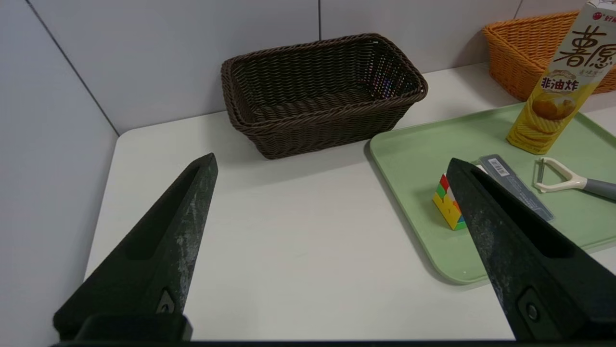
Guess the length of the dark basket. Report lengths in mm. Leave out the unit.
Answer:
294
